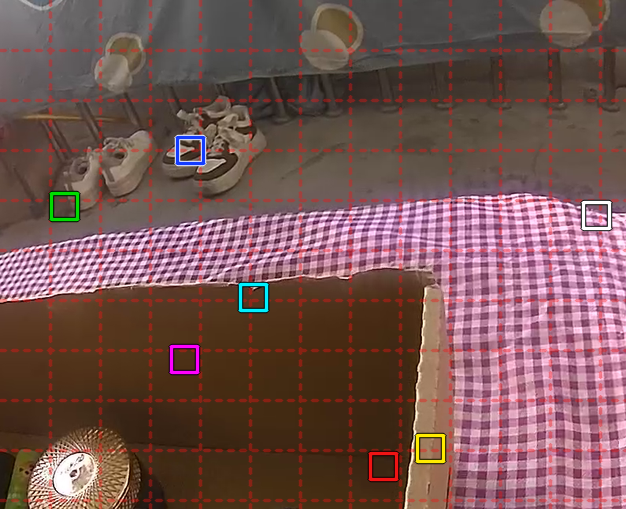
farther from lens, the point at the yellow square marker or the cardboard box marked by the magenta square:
the cardboard box marked by the magenta square
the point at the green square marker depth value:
149.8 cm
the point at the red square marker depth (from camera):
24.1 cm
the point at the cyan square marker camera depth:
19.5 cm
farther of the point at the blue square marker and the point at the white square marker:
the point at the blue square marker
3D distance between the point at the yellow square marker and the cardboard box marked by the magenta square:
11.8 cm
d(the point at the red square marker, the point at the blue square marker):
125.5 cm
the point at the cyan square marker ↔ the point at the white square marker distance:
24.6 cm
